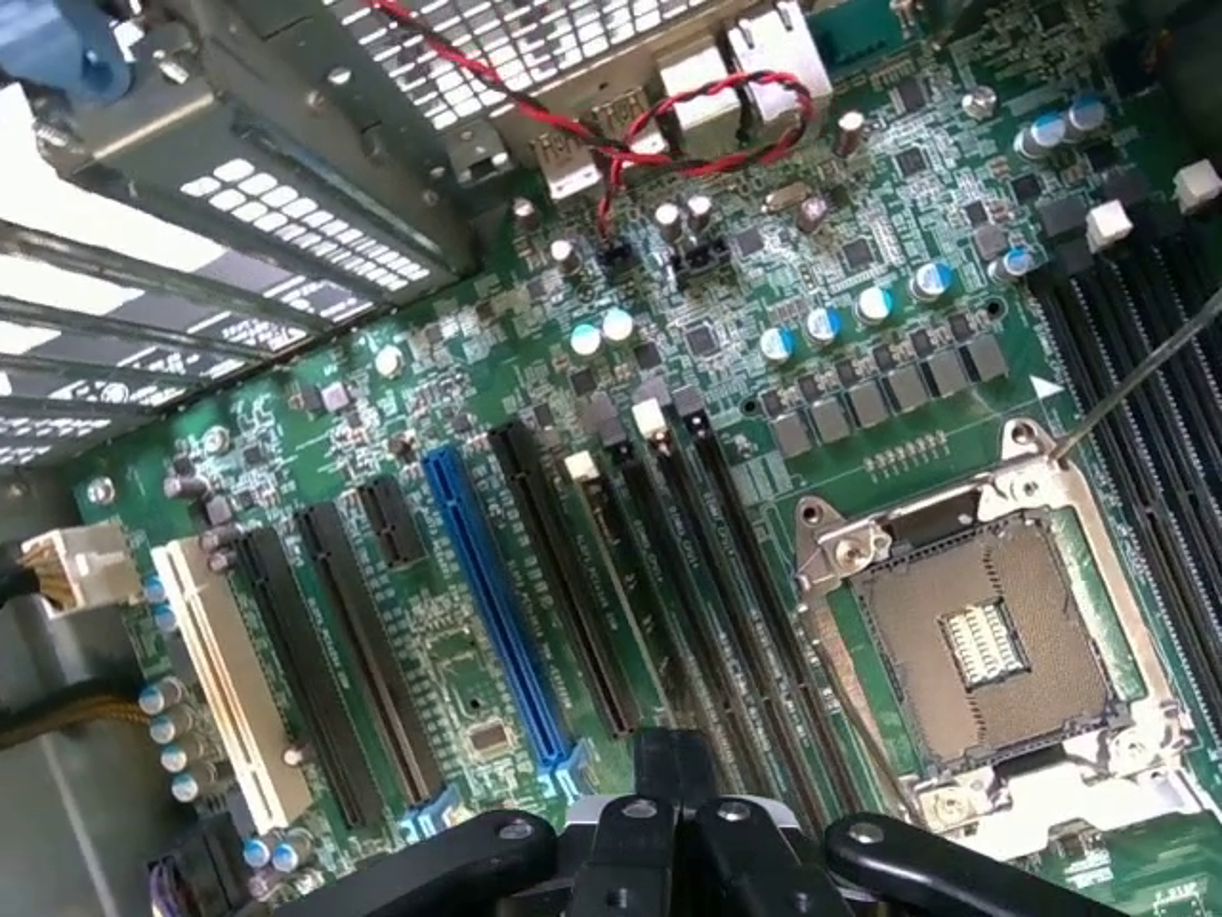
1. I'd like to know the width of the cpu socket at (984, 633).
Around 3 inches.
